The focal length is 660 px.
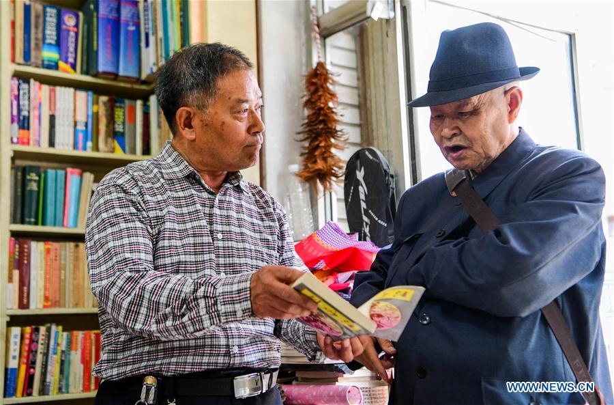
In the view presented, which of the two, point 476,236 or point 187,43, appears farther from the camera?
point 187,43

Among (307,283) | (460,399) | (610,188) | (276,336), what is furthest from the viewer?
(610,188)

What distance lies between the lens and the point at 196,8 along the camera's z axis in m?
2.90

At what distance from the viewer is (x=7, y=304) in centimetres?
294

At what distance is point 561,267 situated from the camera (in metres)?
1.30

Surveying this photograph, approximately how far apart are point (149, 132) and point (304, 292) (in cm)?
242

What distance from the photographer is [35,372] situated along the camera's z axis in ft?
9.70

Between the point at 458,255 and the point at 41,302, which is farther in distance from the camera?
the point at 41,302

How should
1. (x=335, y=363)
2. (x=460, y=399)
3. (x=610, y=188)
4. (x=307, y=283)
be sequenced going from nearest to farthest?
(x=307, y=283), (x=460, y=399), (x=335, y=363), (x=610, y=188)

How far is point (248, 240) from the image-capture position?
5.65 feet

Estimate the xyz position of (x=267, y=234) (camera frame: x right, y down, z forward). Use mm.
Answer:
(-109, 87, 1793)

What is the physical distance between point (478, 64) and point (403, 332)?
0.64 meters

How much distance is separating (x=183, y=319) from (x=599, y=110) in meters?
2.24

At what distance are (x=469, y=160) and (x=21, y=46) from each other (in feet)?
7.99

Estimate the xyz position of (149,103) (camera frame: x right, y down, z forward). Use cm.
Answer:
(-80, -50, 334)

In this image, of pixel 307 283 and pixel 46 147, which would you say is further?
pixel 46 147

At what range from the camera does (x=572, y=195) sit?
134cm

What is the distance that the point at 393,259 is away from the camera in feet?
5.37

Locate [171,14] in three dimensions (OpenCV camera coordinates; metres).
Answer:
(-0.62, -0.86, 3.02)

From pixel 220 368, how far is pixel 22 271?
6.02ft

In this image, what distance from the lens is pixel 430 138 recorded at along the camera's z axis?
8.93ft

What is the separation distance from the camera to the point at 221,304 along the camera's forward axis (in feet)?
4.43

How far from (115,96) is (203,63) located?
184 centimetres
